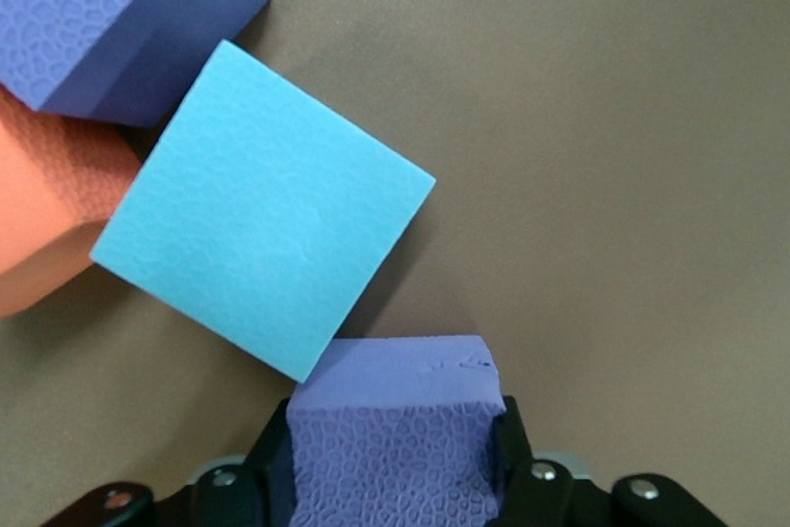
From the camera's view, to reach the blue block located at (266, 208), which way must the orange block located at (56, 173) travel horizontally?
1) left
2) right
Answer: 2) right
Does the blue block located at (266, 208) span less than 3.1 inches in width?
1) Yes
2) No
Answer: 1) Yes
